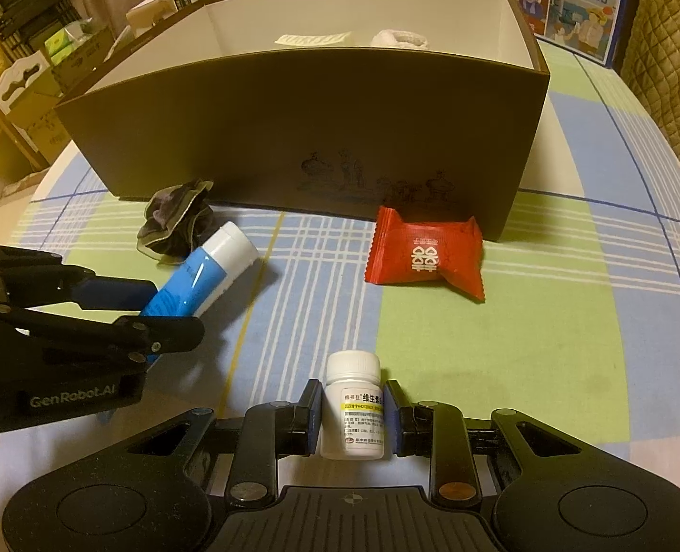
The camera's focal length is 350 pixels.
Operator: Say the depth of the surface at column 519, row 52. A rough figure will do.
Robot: Approximately 0.17m
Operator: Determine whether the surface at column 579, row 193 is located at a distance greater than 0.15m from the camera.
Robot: Yes
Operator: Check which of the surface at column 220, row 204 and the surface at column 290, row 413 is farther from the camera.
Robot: The surface at column 220, row 204
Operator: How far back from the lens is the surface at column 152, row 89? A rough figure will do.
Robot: Approximately 0.17m
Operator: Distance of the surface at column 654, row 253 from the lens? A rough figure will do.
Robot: Approximately 0.19m
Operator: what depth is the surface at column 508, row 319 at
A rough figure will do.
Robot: Approximately 0.18m
